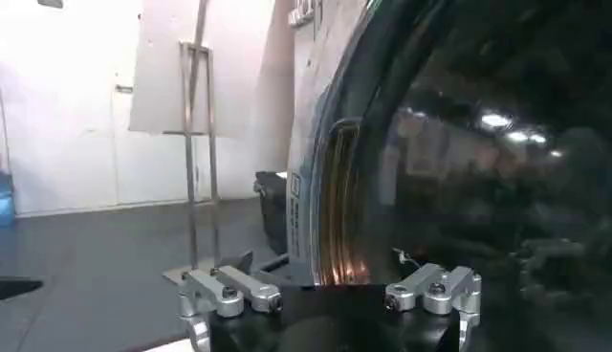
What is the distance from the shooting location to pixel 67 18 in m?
2.475

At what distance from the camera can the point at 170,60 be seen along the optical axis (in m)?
1.262

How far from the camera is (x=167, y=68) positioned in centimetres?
126.2

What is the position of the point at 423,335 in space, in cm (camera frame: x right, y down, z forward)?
(4.2, 5.6, 11.2)

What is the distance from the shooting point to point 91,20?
254.9 cm

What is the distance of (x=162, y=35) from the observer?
3.949ft

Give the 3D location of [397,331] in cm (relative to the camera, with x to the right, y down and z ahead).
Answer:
(3.3, 5.5, 11.4)

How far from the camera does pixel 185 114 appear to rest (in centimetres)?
138.8

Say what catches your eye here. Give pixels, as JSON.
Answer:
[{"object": "chrome ring", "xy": [335, 210]}]

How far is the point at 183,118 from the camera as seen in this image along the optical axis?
138.9 centimetres

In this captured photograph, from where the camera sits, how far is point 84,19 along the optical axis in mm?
2528
